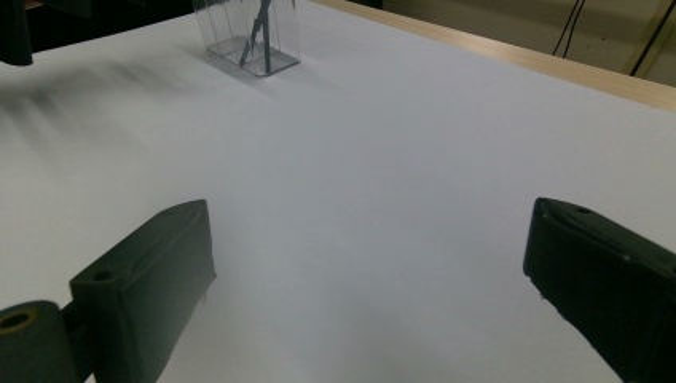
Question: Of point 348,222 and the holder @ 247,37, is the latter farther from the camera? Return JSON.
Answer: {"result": true}

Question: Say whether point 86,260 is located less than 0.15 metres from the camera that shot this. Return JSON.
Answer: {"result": false}

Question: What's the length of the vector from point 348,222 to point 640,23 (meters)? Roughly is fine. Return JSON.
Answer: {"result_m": 1.40}

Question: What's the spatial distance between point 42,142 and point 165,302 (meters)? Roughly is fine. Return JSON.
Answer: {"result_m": 0.33}

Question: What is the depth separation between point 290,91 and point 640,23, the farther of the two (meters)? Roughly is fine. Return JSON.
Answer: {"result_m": 0.74}

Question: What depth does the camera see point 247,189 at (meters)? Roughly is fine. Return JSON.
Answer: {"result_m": 0.25}

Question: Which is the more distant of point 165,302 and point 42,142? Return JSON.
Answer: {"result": "point 42,142"}

